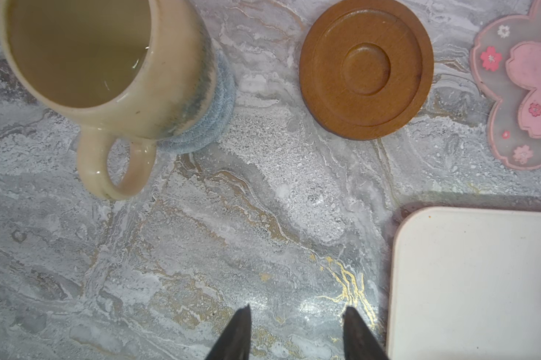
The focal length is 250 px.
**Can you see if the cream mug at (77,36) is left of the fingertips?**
Yes

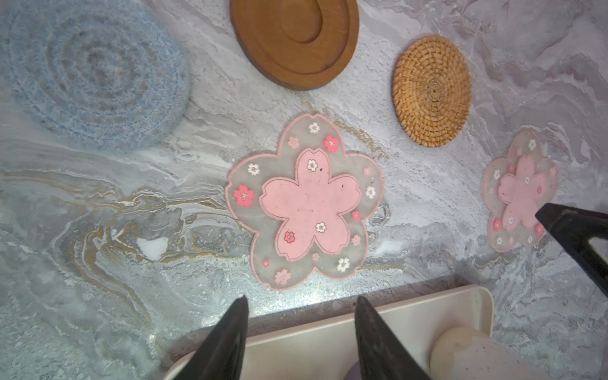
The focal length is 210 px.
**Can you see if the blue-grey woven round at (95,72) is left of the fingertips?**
Yes

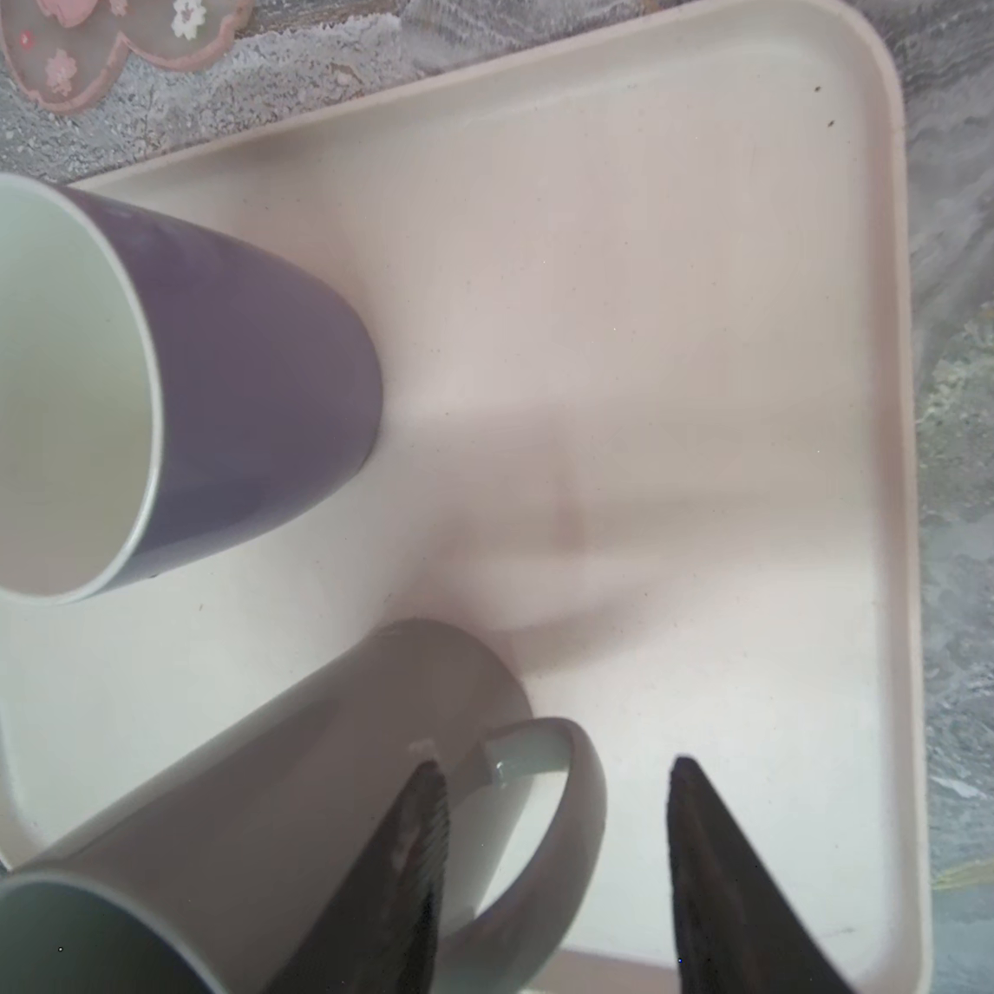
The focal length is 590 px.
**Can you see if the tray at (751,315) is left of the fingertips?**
No

